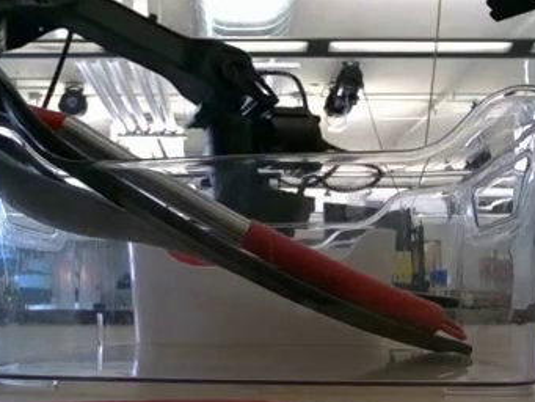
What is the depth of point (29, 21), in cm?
52.1
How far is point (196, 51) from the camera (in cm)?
53.3
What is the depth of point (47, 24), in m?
0.517
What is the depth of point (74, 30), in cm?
52.0
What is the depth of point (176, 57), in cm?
53.3
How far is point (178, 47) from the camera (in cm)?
53.5
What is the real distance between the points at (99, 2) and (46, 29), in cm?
6.4
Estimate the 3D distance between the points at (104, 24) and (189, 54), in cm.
8.8
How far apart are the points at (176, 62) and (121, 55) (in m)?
0.061
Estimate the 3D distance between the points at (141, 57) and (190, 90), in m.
0.062
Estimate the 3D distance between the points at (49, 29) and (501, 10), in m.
0.426
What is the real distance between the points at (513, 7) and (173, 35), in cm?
31.6
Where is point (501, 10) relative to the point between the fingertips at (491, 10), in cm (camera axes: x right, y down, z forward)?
0.9, -0.1, 0.3
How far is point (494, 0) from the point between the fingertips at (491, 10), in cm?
1.3
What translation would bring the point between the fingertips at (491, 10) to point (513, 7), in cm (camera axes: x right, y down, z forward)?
1.7, -0.1, -0.3
